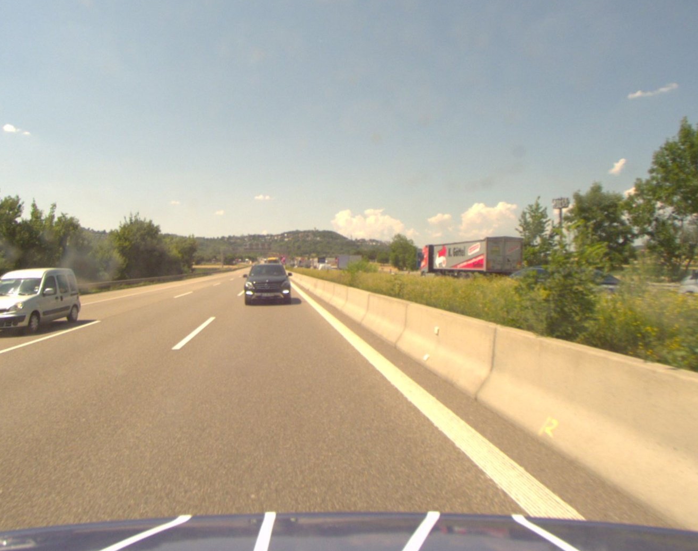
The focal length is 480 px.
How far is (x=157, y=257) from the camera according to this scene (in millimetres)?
62857

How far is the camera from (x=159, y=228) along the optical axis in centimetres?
6496

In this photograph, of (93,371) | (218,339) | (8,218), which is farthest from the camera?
(8,218)

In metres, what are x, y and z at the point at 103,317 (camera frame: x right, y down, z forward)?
(-8.96, 1.54, 16.18)

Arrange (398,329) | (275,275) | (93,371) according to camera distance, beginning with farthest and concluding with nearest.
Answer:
(275,275), (398,329), (93,371)

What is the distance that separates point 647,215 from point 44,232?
130 feet

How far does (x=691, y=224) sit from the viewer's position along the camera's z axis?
113ft

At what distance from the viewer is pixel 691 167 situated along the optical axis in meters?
31.1

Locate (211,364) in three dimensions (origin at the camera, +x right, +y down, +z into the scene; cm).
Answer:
(-249, 156, 821)

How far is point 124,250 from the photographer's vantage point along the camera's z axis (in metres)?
52.0

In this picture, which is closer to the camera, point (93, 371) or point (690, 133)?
point (93, 371)

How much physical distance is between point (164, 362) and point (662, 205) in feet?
123

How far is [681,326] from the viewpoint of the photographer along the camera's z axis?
16.4ft

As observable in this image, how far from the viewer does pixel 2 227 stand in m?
27.0

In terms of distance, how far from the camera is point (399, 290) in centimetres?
1239

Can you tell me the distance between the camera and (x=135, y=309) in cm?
1913

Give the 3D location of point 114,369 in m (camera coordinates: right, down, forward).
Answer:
(-4.14, 1.64, 7.85)

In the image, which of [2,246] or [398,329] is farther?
[2,246]

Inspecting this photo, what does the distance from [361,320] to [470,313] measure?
5.71 m

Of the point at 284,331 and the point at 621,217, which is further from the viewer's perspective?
the point at 621,217

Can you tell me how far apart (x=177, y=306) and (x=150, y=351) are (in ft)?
37.8

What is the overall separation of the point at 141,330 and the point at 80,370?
5.13 meters

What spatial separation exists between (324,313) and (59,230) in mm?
25942
